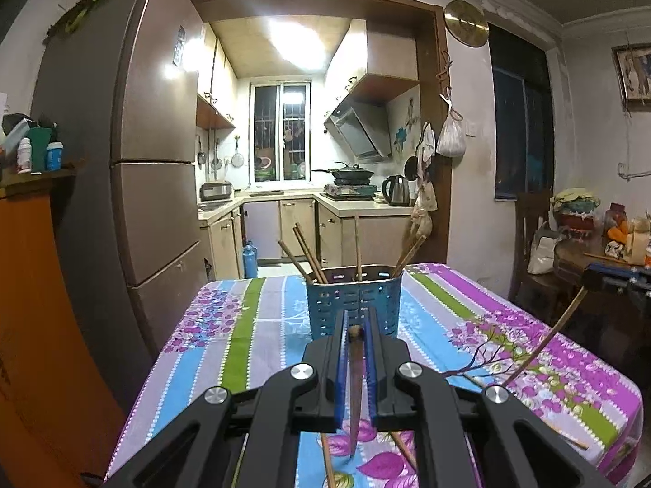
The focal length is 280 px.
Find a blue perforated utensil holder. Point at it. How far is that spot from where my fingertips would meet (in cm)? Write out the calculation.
Where the fingertips would meet: pixel (356, 323), depth ≈ 13.1 cm
Blue perforated utensil holder: pixel (379, 291), depth ≈ 41.2 cm
Ahead = object depth − fingertip depth = 41.2 − 13.1 = 28.1 cm
Right of the fingertips ≈ 3.4 cm
Down from the fingertips ≈ 2.6 cm
Total distance = √(ahead² + right² + down²) = √(28.1² + 3.4² + 2.6²) = 28.4 cm
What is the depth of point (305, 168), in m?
3.46
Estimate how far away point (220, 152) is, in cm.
294.2
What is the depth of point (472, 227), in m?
1.58
